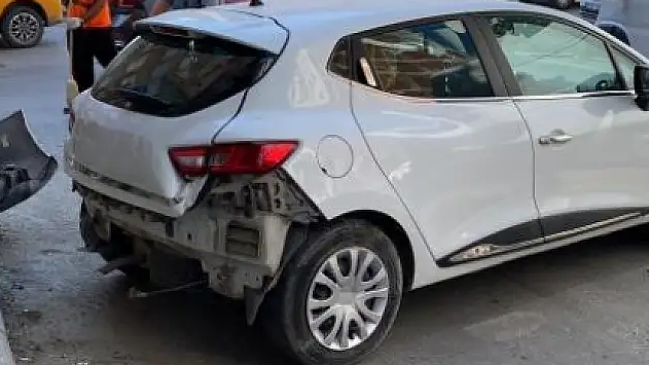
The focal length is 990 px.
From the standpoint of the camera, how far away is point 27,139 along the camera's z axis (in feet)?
21.3

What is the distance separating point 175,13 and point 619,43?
2495mm

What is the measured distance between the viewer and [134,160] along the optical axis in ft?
14.4

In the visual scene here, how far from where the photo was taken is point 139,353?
15.3 ft

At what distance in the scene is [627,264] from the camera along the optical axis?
19.0 ft

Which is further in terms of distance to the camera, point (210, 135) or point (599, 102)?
point (599, 102)

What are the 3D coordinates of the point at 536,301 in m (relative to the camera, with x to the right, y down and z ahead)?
(1.13, 0.64, 5.25)

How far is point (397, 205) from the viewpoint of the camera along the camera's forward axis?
4.41 m

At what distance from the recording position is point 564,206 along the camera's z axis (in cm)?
513

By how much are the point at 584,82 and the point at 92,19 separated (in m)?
5.61

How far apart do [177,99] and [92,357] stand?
1256 mm

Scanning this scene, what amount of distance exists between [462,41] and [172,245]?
5.68 feet

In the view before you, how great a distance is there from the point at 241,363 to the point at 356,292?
0.63 m

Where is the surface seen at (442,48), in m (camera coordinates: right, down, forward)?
(0.58, -0.65, 4.82)

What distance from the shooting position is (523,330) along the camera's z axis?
16.0 ft

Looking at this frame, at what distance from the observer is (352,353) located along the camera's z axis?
4.41 m

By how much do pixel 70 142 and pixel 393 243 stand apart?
5.55ft

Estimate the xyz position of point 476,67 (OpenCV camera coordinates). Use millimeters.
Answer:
(752, -569, 4868)

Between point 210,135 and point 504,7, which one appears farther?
point 504,7

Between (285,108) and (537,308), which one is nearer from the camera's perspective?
(285,108)

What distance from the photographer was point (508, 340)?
4746 millimetres
